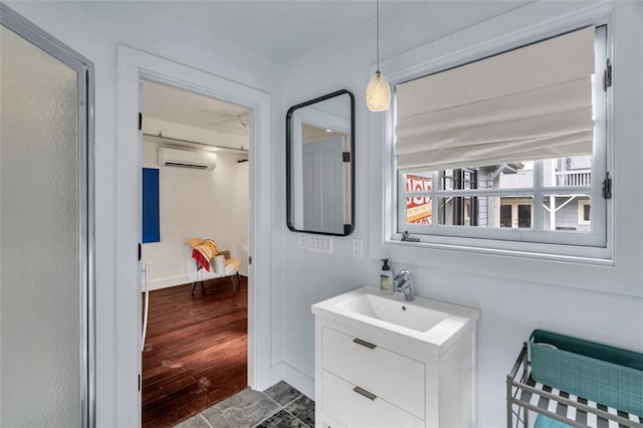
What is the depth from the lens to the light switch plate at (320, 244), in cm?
201.2
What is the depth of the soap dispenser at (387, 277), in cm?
162.0
